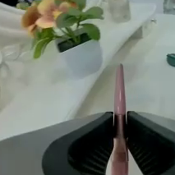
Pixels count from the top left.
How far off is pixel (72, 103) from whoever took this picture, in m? 0.203 m
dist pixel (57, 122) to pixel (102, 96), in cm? 14.6 cm
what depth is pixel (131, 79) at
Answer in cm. 31.1 cm
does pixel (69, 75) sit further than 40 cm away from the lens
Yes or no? no
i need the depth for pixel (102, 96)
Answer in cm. 30.8 cm
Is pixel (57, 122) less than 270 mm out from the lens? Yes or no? yes
